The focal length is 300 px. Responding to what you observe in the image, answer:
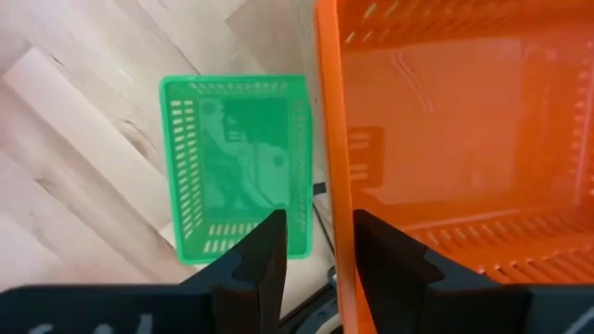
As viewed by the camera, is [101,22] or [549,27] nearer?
[549,27]

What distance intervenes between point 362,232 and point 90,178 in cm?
28.8

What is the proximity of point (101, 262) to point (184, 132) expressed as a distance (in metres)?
0.17

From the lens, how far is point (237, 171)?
0.29 metres

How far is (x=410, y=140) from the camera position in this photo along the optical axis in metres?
0.19

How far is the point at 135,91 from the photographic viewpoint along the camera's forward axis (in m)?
0.27

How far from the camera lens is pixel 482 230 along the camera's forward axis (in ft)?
0.67

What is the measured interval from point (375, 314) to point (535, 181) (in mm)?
193

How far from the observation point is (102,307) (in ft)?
0.11

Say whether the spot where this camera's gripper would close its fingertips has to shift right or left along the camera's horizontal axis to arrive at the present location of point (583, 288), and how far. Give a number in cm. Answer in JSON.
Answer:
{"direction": "right", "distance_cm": 2.3}

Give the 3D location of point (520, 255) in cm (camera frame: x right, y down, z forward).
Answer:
(14.2, 5.5, 18.8)

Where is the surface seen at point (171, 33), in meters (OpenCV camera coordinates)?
(-0.108, -0.118, 0.262)

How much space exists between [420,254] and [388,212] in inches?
5.29

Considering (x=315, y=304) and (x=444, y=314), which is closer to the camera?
(x=444, y=314)

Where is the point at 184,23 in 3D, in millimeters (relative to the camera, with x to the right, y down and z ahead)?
(-97, -127, 261)

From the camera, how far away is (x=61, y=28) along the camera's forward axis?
0.25 metres

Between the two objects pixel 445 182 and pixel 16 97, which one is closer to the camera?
pixel 445 182

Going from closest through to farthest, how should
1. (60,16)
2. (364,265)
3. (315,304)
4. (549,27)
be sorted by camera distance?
(364,265) < (549,27) < (60,16) < (315,304)

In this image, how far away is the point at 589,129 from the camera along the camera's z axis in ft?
0.67

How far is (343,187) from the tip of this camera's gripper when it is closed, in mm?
27

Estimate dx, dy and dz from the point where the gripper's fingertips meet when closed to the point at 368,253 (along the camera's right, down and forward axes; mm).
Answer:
(11, 6, -22)

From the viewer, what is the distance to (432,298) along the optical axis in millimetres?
55

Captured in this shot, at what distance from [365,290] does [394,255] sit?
0.03 meters

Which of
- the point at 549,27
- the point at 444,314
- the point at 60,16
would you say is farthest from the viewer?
the point at 60,16

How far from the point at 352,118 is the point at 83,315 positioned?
165 millimetres

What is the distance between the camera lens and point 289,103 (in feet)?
0.93

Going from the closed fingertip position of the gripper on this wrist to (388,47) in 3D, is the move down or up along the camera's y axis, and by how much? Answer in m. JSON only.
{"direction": "up", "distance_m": 0.090}
